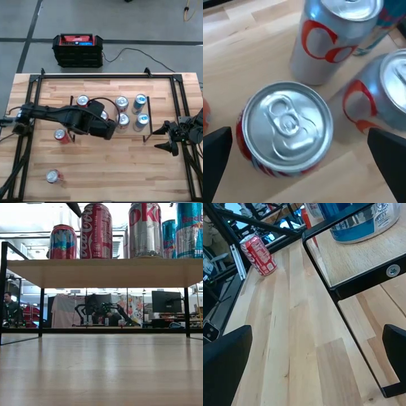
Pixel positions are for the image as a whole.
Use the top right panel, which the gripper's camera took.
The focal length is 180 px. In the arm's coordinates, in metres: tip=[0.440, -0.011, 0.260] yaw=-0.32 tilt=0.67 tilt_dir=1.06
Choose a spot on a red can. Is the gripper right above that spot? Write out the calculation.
Red can: at (285, 129)
Spot straight below the gripper: (299, 135)
Gap right in the picture ≈ -0.010 m
Gap up in the picture ≈ 0.004 m
Picture right, in the arm's axes = (cos(yaw), sin(yaw)) = (cos(-0.32), sin(-0.32)) = (0.949, -0.315)
Picture up, in the arm's axes = (-sin(yaw), cos(yaw)) = (0.315, 0.949)
Move = gap right × picture right + gap up × picture up = -0.010 × (0.949, -0.315) + 0.004 × (0.315, 0.949) = (-0.008, 0.007) m
Target = tip + move = (0.440, -0.011) + (-0.008, 0.007) = (0.432, -0.004) m
Length of the move = √((-0.008)² + 0.007²) = 0.011 m
Lined up (within 0.02 m)? 0.011 < 0.02, so yes
